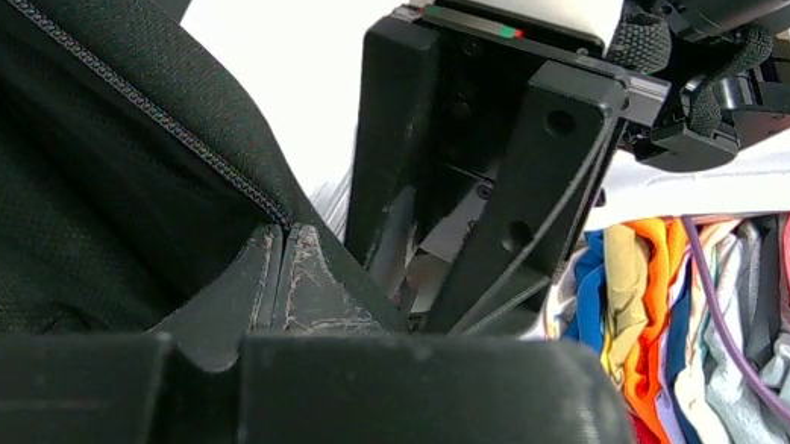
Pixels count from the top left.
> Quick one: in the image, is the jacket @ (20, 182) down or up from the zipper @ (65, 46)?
down
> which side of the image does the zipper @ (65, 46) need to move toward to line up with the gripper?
right
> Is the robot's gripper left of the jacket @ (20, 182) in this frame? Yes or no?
no
